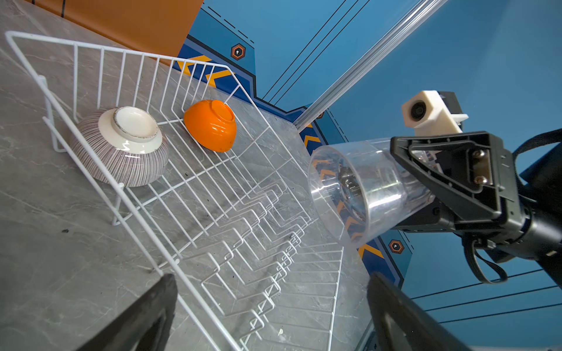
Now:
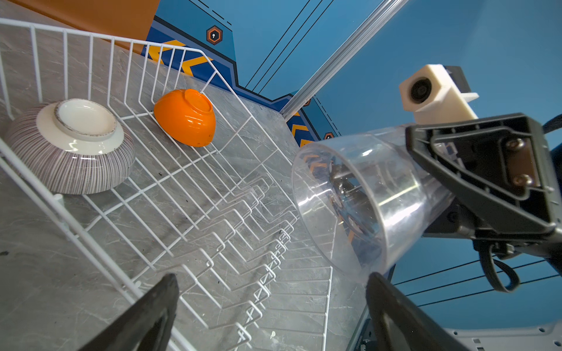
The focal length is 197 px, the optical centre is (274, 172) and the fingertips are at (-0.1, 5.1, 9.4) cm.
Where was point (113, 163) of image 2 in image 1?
[153, 162]
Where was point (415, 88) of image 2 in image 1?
[414, 109]
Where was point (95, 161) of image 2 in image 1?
[140, 159]
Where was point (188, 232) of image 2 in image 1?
[209, 228]
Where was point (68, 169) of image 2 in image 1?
[119, 164]
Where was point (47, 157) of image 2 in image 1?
[104, 154]
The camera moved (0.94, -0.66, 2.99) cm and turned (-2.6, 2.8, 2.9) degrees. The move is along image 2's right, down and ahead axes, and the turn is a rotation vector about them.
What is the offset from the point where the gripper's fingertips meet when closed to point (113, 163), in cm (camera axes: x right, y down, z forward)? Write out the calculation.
Same point in image 1: (153, 162)
Lens distortion: small
With the camera's turn undone = (153, 162) rotated by (2.6, -2.8, -2.9) degrees = (138, 159)
Shift in x = 138 - 113 = 25 px
Pixels from centre = 138 - 274 = -136 px
Depth = (focal length * move right - pixels from centre * move ahead) / shift = (197 * 0.94 - (-136) * 2.99) / 25 = (185.18 - (-406.64)) / 25 = 591.82 / 25 = 23.7 cm
Right of the camera: about -19.3 cm
Down from the camera: about -0.9 cm
From the fingertips = (right, down, depth) - fingertips = (-19.3, -0.9, 23.7) - (-0.1, 5.1, 9.4) = (-19.2, -6.0, 14.3) cm
If I closed now, would that point be between the fingertips? no
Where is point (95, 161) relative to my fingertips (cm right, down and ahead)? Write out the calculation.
Same point in image 1: (140, 159)
Lens distortion: small
With the camera's turn undone = (140, 159) rotated by (2.6, -2.8, -2.9) degrees = (124, 157)
Shift in x = 124 - 95 = 29 px
Pixels from centre = 124 - 274 = -150 px
Depth = (focal length * move right - pixels from centre * move ahead) / shift = (197 * 0.94 - (-150) * 2.99) / 29 = (185.18 - (-448.5)) / 29 = 633.68 / 29 = 21.9 cm
Right of the camera = (x - centre x) * depth / focal length = (95 - 274) * 21.9 / 197 = -19.9 cm
Down from the camera = (y - centre y) * depth / focal length = (161 - 172) * 21.9 / 197 = -1.2 cm
From the fingertips = (right, down, depth) - fingertips = (-19.9, -1.2, 21.9) - (-0.1, 5.1, 9.4) = (-19.8, -6.3, 12.5) cm
If I closed now, would that point be between the fingertips? no
